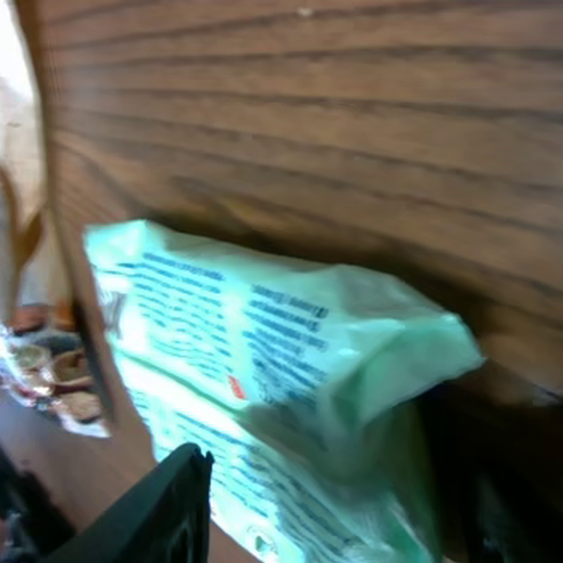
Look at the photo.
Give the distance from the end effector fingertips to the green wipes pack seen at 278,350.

2.7 cm

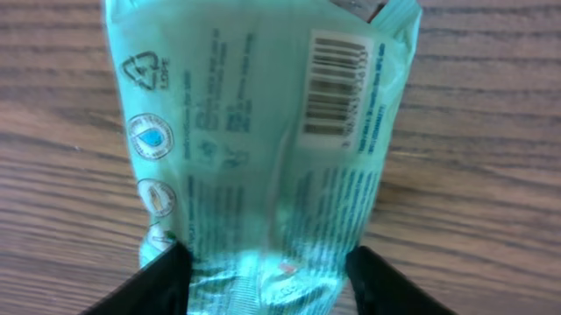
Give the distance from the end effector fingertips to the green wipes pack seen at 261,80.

5.8 cm

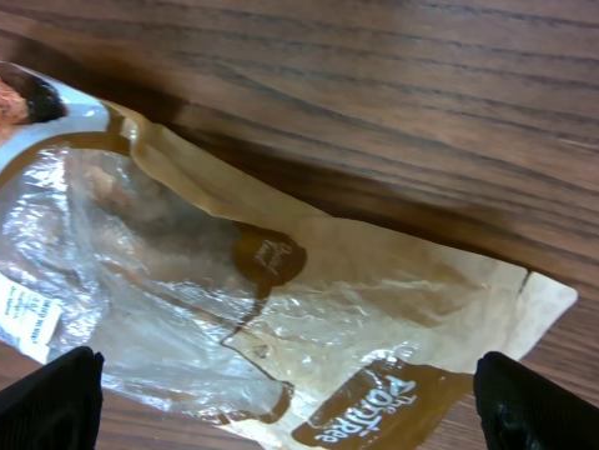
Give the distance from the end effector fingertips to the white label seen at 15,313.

10.8 cm

